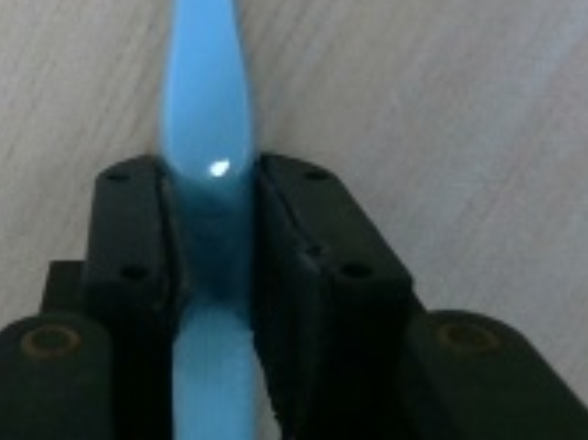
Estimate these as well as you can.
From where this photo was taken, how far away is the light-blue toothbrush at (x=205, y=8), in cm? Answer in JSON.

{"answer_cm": 9.6}

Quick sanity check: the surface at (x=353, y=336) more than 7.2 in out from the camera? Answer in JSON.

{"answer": false}

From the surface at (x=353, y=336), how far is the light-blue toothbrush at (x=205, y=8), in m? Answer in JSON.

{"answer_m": 0.047}

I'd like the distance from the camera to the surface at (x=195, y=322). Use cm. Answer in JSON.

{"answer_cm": 9.3}

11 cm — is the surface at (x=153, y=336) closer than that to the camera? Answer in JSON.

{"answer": true}

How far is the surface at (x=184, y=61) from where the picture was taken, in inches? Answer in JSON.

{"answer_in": 3.6}

